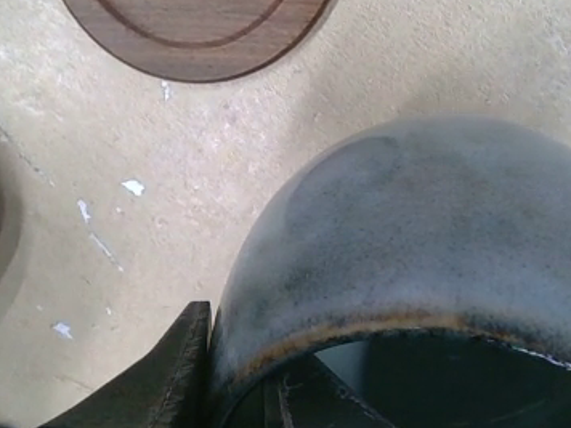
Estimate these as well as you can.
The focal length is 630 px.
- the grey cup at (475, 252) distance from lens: 4 inches
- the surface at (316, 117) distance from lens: 8 inches
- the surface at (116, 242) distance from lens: 9 inches
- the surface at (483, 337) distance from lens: 3 inches
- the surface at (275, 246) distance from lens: 4 inches
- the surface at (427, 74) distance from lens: 7 inches
